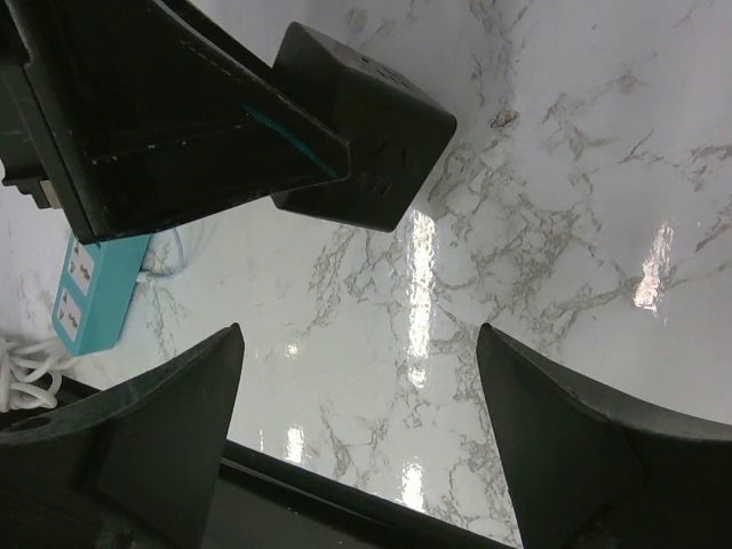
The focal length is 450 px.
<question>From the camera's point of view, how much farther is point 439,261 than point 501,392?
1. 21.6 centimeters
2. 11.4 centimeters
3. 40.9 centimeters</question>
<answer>2.</answer>
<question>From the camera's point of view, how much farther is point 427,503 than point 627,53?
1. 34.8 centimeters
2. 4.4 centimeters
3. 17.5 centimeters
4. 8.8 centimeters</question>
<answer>4.</answer>
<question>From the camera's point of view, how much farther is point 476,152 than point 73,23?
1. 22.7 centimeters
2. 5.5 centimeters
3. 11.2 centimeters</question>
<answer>3.</answer>
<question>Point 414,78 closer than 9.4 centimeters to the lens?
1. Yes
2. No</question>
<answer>2.</answer>
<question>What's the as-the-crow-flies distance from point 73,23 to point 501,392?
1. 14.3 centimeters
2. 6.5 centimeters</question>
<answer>1.</answer>
